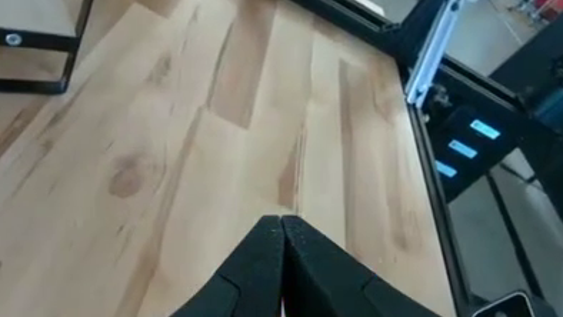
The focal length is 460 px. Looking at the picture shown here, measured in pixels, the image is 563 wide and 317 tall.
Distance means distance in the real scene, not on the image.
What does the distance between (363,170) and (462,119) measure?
336 millimetres

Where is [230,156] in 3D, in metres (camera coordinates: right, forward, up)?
(-0.037, 0.334, 0.002)

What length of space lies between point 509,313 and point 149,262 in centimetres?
22.7

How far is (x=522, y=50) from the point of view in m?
3.482

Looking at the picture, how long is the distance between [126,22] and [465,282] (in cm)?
34.6

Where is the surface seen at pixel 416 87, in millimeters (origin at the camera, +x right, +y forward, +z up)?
(161, 573, 85)

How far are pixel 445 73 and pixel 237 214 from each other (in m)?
0.459

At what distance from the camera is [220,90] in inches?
15.09

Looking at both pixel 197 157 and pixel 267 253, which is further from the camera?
pixel 197 157

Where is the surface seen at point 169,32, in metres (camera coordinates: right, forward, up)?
(-0.100, 0.404, 0.112)

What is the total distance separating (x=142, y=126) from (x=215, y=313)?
0.867 ft

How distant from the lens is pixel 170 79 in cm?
35.9

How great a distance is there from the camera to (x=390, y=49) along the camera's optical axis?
2.091ft

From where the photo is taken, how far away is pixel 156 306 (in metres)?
0.226

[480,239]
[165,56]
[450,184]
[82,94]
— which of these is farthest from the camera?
[480,239]

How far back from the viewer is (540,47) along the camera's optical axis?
333.2 centimetres

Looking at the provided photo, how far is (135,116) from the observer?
311mm

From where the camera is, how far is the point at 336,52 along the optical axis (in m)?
0.562

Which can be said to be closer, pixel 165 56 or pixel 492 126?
pixel 165 56

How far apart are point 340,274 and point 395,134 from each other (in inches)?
16.96

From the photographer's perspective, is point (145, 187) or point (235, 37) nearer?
point (145, 187)

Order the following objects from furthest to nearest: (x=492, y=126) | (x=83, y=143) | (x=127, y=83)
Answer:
(x=492, y=126) > (x=127, y=83) > (x=83, y=143)

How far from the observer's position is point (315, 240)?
91mm
